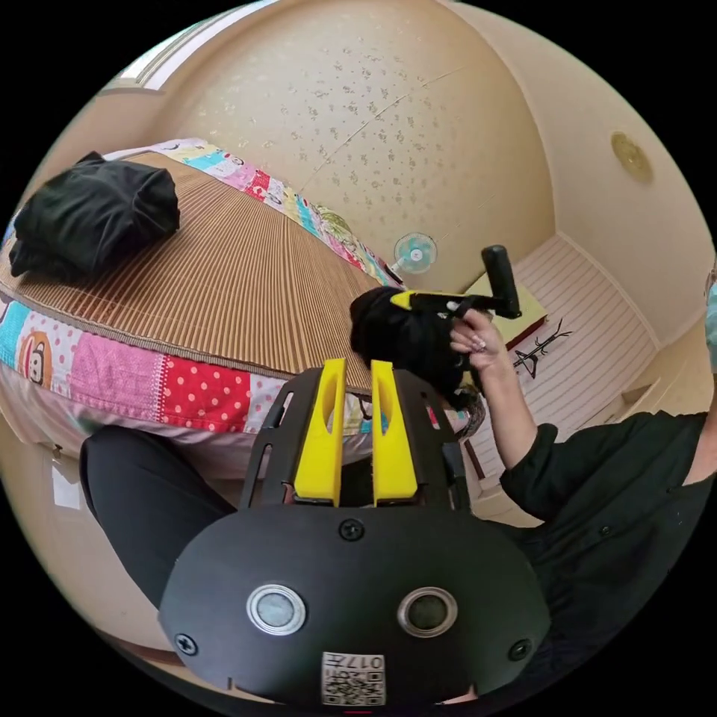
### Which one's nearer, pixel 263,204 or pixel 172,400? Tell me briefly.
That's pixel 172,400.

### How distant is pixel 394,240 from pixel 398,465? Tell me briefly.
It's about 228.4 cm.

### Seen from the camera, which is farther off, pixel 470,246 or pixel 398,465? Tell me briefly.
pixel 470,246

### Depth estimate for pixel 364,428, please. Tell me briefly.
I'd say 47.2 cm.

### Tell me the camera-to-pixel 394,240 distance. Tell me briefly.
Roughly 190.3 cm from the viewpoint.

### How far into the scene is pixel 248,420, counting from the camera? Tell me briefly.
28.3 cm or so.

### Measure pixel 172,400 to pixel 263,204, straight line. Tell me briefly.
I'd say 98.7 cm.

